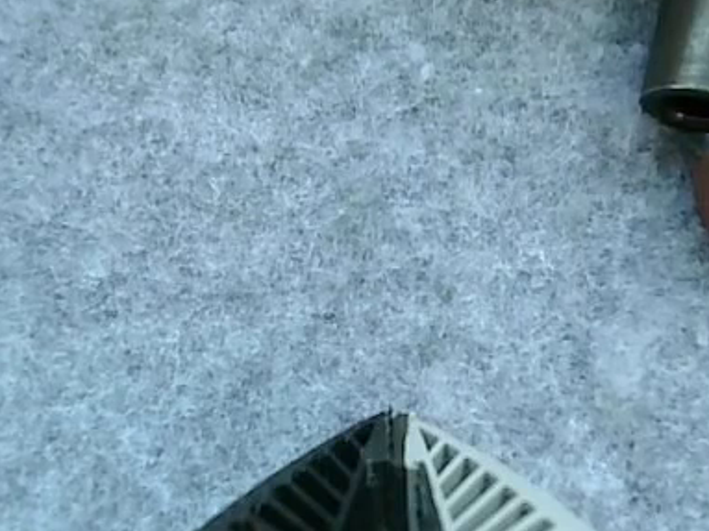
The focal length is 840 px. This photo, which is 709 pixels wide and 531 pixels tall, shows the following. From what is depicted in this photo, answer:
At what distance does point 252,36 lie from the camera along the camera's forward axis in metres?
0.133

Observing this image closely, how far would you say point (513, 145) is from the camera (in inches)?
4.98

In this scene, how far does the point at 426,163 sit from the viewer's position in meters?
0.128

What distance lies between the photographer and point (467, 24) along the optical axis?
0.424ft

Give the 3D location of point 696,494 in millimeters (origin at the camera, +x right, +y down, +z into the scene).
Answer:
(50, 33, 118)

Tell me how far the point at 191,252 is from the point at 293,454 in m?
0.034

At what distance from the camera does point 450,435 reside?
0.121 metres

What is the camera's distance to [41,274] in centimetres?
13.1

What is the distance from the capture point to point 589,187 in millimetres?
124

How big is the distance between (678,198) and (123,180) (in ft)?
0.275

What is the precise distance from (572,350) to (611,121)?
0.115 ft

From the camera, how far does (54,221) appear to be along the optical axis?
0.132m

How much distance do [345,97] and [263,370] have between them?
0.043 metres

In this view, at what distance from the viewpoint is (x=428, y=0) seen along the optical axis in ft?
0.427

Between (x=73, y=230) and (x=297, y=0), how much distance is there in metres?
0.049

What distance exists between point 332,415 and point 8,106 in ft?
0.225

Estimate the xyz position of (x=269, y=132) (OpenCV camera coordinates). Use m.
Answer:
(-0.013, -0.020, 0.131)

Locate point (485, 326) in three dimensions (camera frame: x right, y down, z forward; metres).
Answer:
(0.020, 0.009, 0.124)
